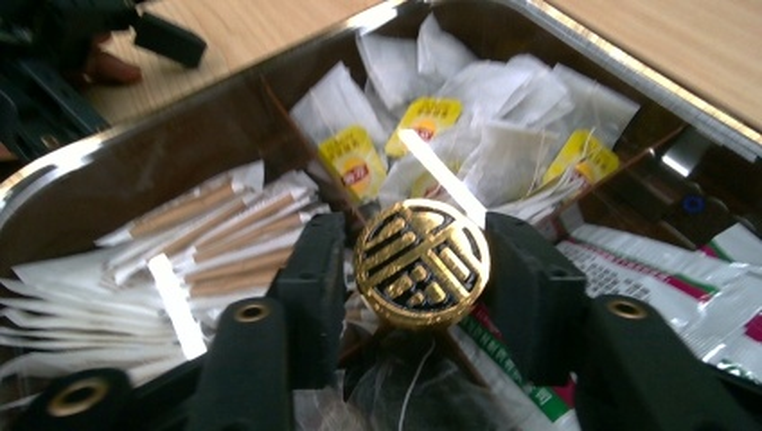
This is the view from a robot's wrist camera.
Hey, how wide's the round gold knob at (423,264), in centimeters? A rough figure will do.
3 cm.
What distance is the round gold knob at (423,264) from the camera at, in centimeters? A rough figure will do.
9 cm.
